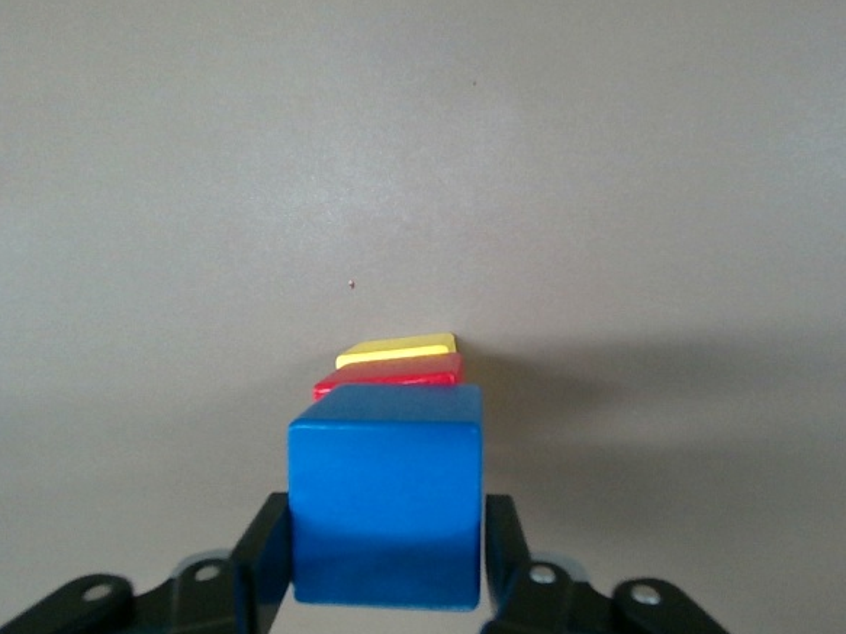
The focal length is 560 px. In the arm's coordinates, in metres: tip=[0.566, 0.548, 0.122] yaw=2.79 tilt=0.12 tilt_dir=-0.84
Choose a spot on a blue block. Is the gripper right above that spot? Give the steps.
Blue block: pixel (386, 509)
Spot straight below the gripper: (394, 525)
Gap right in the picture ≈ 0.002 m
Gap up in the picture ≈ 0.013 m
Picture right, in the arm's axes = (cos(yaw), sin(yaw)) = (cos(2.79), sin(2.79)) = (-0.939, 0.344)
Picture up, in the arm's axes = (-sin(yaw), cos(yaw)) = (-0.344, -0.939)
Move = gap right * picture right + gap up * picture up = 0.002 * (-0.939, 0.344) + 0.013 * (-0.344, -0.939) = (-0.006, -0.012) m
Goal = tip + move = (0.566, 0.548) + (-0.006, -0.012) = (0.560, 0.536) m
Length of the move = sqrt((-0.006)^2 + (-0.012)^2) = 0.013 m
Lined up (within 0.02 m)? 0.013 < 0.02, so yes
